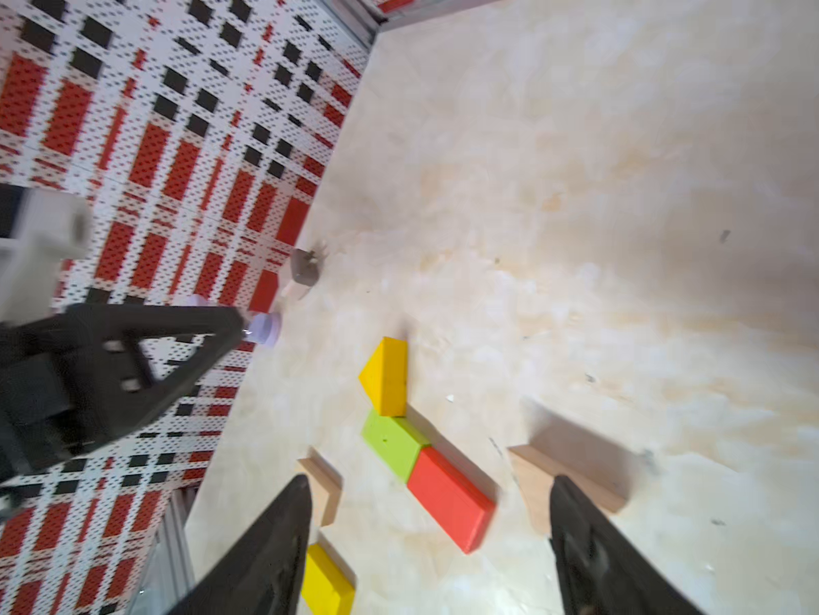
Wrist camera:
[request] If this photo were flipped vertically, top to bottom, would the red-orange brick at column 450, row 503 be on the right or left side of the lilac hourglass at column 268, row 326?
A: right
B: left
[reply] A
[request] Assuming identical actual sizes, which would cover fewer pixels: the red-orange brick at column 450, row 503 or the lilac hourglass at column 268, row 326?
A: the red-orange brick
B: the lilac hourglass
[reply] B
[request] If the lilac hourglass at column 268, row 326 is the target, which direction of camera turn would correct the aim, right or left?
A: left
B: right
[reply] A
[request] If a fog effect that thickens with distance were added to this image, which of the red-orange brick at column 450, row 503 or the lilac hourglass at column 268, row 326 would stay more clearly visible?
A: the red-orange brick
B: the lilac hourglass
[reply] A
